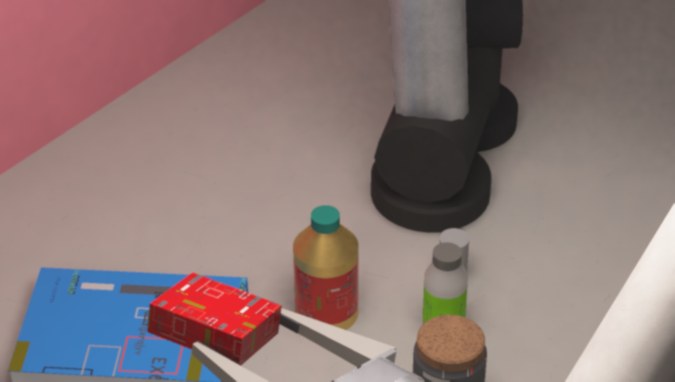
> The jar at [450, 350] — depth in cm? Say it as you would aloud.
One hundred fifty-one centimetres
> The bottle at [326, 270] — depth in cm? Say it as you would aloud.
One hundred sixty-two centimetres
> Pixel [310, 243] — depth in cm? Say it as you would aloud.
One hundred sixty-two centimetres
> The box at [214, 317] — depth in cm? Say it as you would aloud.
One hundred twenty-eight centimetres
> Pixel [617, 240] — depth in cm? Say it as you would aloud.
One hundred seventy-nine centimetres
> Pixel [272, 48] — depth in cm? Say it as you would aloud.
Two hundred eight centimetres
